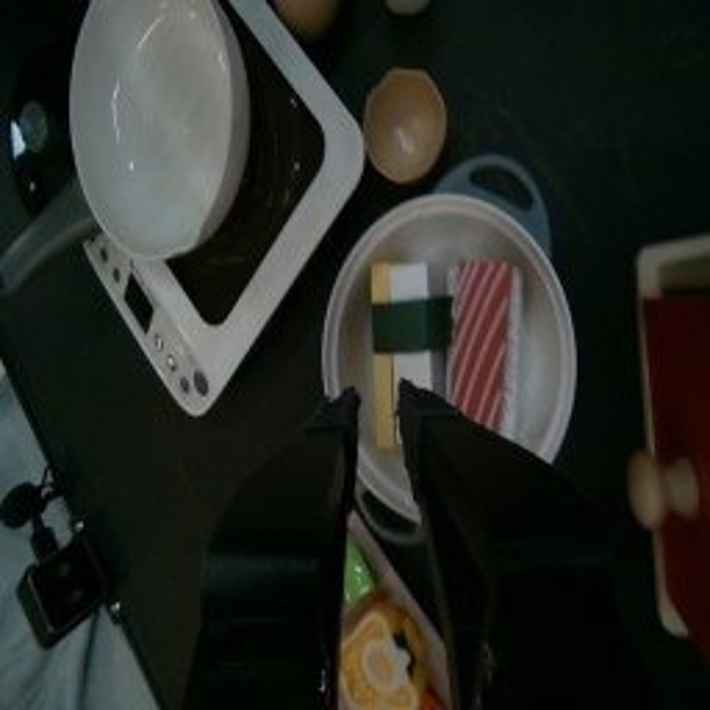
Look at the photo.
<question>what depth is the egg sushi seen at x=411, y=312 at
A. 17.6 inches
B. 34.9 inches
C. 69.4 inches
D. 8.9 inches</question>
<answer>D</answer>
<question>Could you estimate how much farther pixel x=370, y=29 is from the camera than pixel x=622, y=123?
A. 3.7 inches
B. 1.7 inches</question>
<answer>B</answer>
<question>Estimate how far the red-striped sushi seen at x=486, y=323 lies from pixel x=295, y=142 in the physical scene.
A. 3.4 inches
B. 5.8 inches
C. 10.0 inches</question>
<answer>B</answer>
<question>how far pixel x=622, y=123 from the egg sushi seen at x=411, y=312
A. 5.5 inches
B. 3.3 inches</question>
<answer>A</answer>
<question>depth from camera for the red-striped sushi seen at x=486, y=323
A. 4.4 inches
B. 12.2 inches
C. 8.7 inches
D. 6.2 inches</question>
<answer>C</answer>
